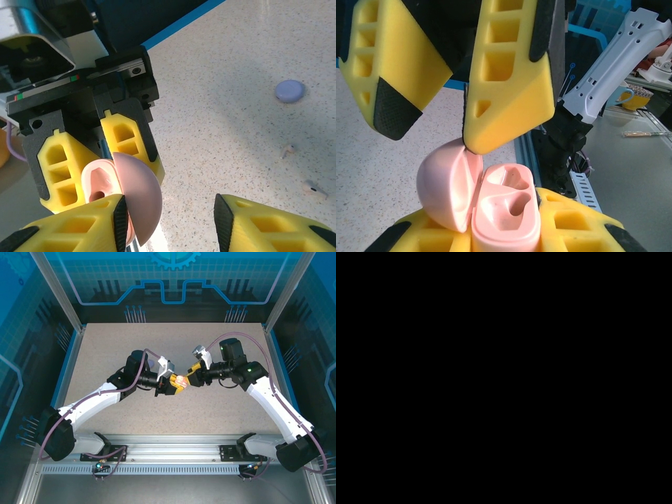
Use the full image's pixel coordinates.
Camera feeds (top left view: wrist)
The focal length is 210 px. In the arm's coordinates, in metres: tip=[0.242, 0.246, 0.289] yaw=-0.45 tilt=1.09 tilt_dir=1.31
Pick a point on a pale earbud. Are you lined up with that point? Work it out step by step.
Pale earbud: at (285, 150)
Spot straight below the gripper: (236, 248)
Offset right in the picture ≈ 0.109 m
Offset up in the picture ≈ 0.140 m
Picture right, in the arm's axes = (cos(yaw), sin(yaw)) = (cos(-0.45), sin(-0.45)) = (0.900, -0.435)
Picture up, in the arm's axes = (-sin(yaw), cos(yaw)) = (0.435, 0.900)
Move = offset right × picture right + offset up × picture up = 0.109 × (0.900, -0.435) + 0.140 × (0.435, 0.900) = (0.159, 0.079) m
New position = tip + move = (0.242, 0.246) + (0.159, 0.079) = (0.401, 0.325) m
Length of the move = √(0.159² + 0.079²) = 0.178 m
Lined up (within 0.02 m)? 0.178 ≥ 0.02, so no
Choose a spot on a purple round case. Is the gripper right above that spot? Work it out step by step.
Purple round case: at (289, 91)
Spot straight below the gripper: (236, 248)
Offset right in the picture ≈ 0.150 m
Offset up in the picture ≈ 0.253 m
Picture right, in the arm's axes = (cos(yaw), sin(yaw)) = (cos(-0.45), sin(-0.45)) = (0.900, -0.435)
Picture up, in the arm's axes = (-sin(yaw), cos(yaw)) = (0.435, 0.900)
Move = offset right × picture right + offset up × picture up = 0.150 × (0.900, -0.435) + 0.253 × (0.435, 0.900) = (0.245, 0.162) m
New position = tip + move = (0.242, 0.246) + (0.245, 0.162) = (0.487, 0.408) m
Length of the move = √(0.245² + 0.162²) = 0.294 m
Lined up (within 0.02 m)? 0.294 ≥ 0.02, so no
